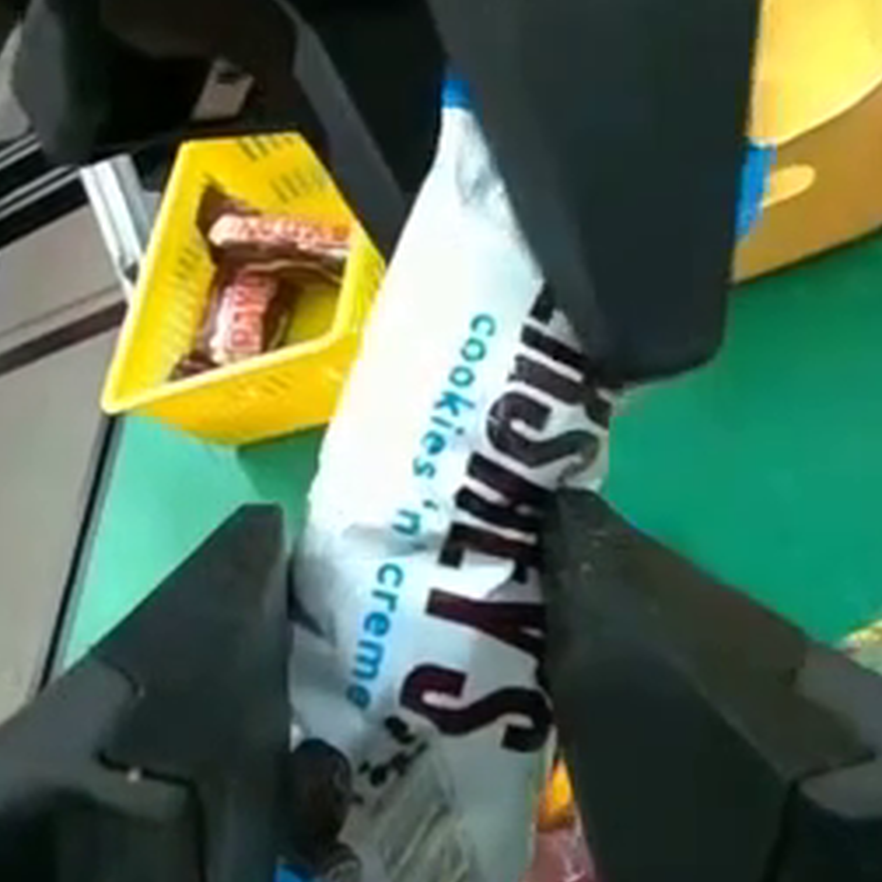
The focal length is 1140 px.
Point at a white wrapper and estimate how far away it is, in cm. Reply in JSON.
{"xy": [481, 558], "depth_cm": 9.8}
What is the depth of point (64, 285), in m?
2.803
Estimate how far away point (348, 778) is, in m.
0.097
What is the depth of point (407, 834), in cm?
9.7
